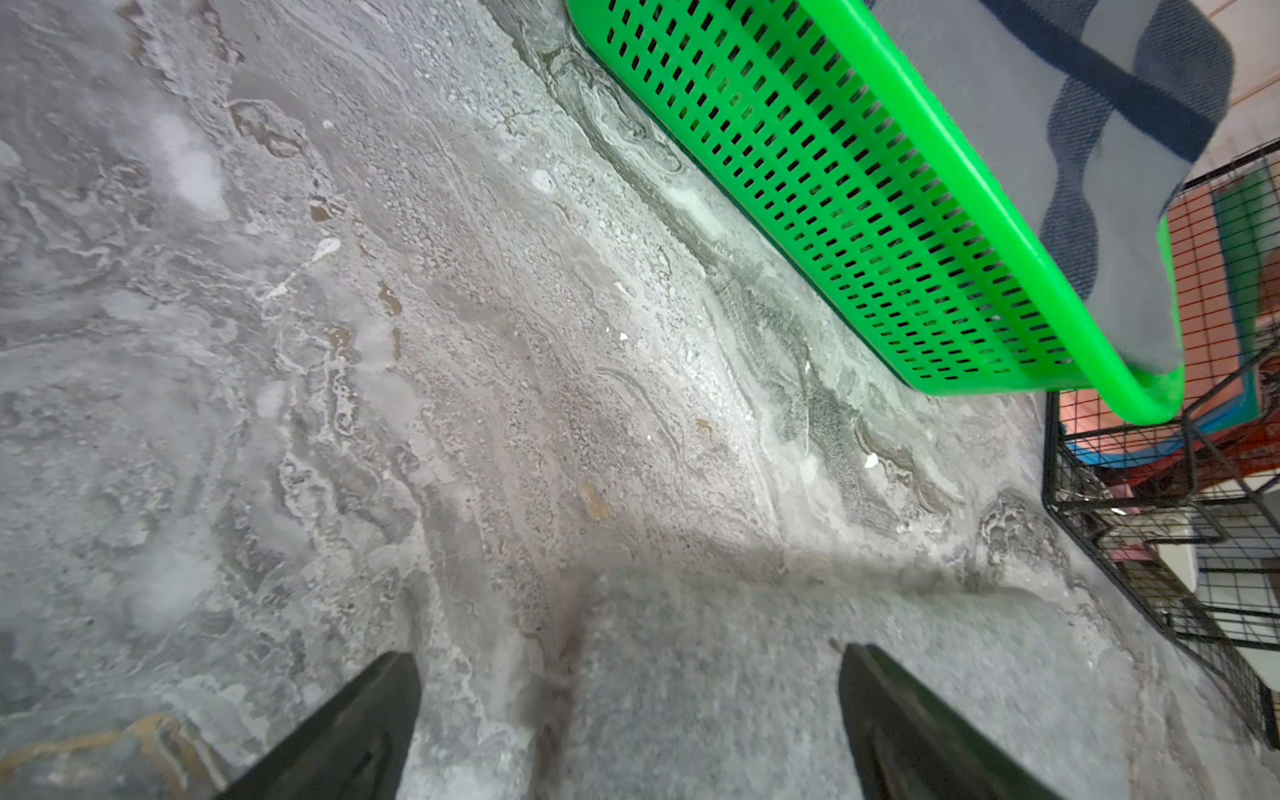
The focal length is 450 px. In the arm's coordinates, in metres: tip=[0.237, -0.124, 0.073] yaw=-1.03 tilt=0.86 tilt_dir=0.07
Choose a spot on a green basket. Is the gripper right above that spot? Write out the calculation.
Green basket: pixel (837, 151)
Where the gripper would land: (539, 619)
Error right in the image ≈ 0.094 m
Error up in the image ≈ 0.164 m
Image right, in the arm's axes = (cos(yaw), sin(yaw)) = (cos(-1.03), sin(-1.03)) = (0.515, -0.857)
Image up, in the arm's axes = (-sin(yaw), cos(yaw)) = (0.857, 0.515)
Move = error right · image right + error up · image up = 0.094 · (0.515, -0.857) + 0.164 · (0.857, 0.515) = (0.189, 0.004) m
Goal = tip + move = (0.237, -0.124) + (0.189, 0.004) = (0.426, -0.120) m
Length of the move = √(0.189² + 0.004²) = 0.189 m
Lined up (within 0.02 m)? 0.189 ≥ 0.02, so no
